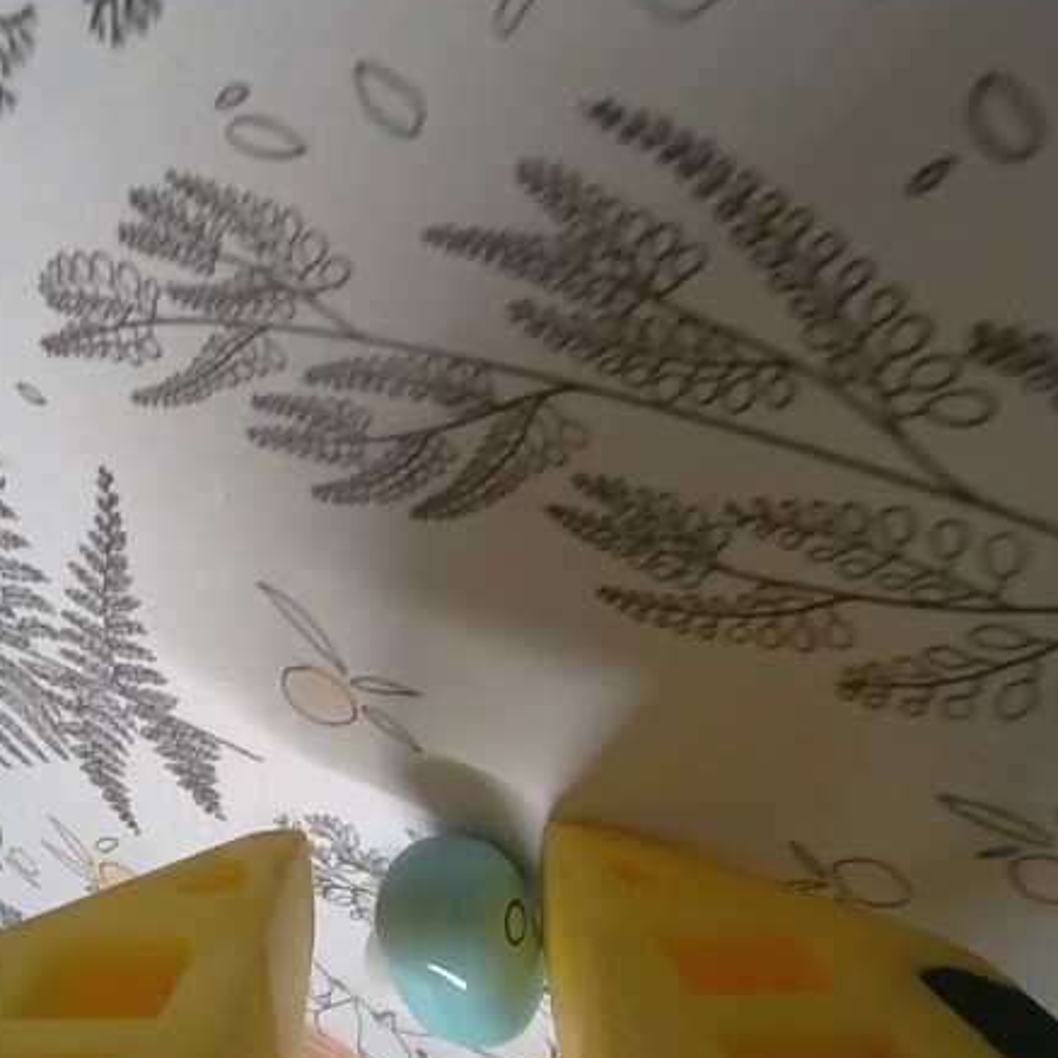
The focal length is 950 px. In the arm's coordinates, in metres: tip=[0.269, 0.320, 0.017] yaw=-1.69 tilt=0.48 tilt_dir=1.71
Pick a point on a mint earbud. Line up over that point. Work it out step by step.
Mint earbud: pixel (460, 936)
Going straight down, the gripper lands at: (427, 870)
Gap right in the image: about 0.005 m
Gap up in the image: about -0.002 m
Image right, in the arm's axes = (cos(yaw), sin(yaw)) = (cos(-1.69), sin(-1.69)) = (-0.119, -0.993)
Image up, in the arm's axes = (-sin(yaw), cos(yaw)) = (0.993, -0.119)
Move = gap right * image right + gap up * image up = 0.005 * (-0.119, -0.993) + (-0.002) * (0.993, -0.119) = (-0.003, -0.005) m
Goal = tip + move = (0.269, 0.320) + (-0.003, -0.005) = (0.266, 0.315) m
Length of the move = sqrt((-0.003)^2 + (-0.005)^2) = 0.006 m
Lined up to begin with (within 0.02 m)? 0.006 < 0.02, so yes
